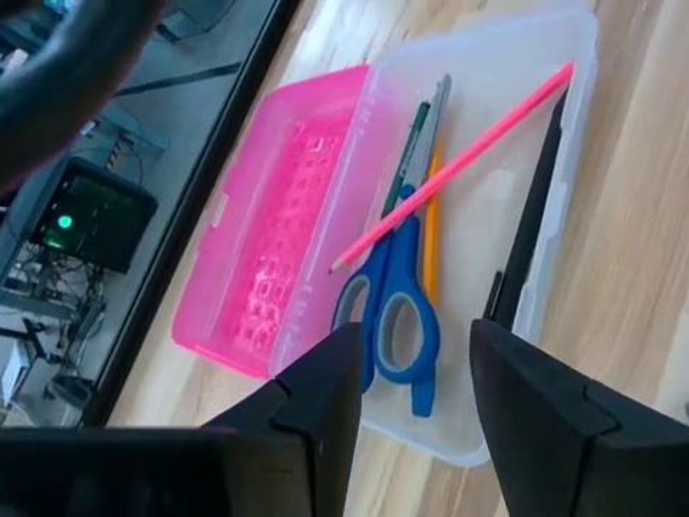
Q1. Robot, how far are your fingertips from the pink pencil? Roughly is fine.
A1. roughly 16 cm

